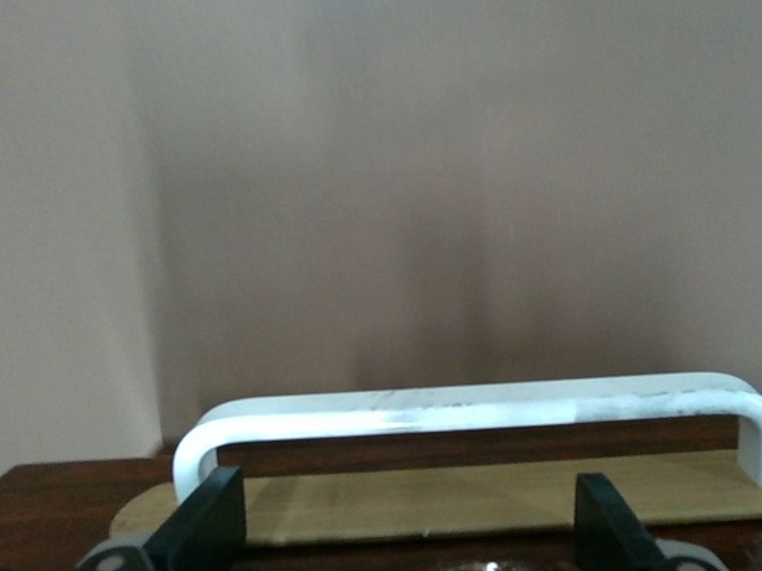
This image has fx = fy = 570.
Q: Is the gripper currently to the right of the white handle located at [486, 402], so that it must move left? Return a boolean.
A: False
Q: Determine the vertical component, in the gripper camera image, of the white handle located at [486, 402]'s offset from the gripper's pointing line. In cm, please. A rough figure will do.
A: Up: 3 centimetres
